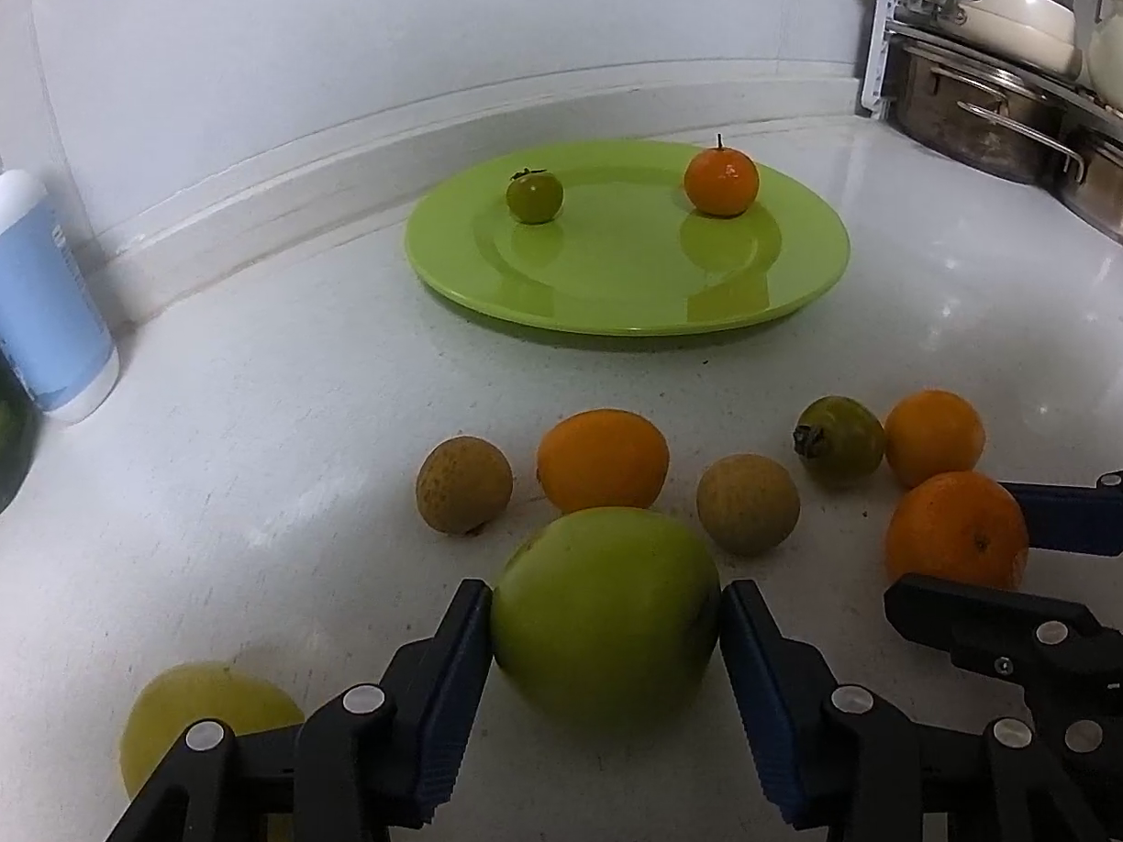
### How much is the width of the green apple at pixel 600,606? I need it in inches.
1.7in wide.

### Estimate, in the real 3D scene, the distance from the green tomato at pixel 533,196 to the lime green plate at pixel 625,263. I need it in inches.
They're about 2.6in apart.

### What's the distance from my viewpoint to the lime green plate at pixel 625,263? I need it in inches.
About 10.1in from the camera.

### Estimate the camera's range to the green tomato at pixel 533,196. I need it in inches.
I'd say 10.6in.

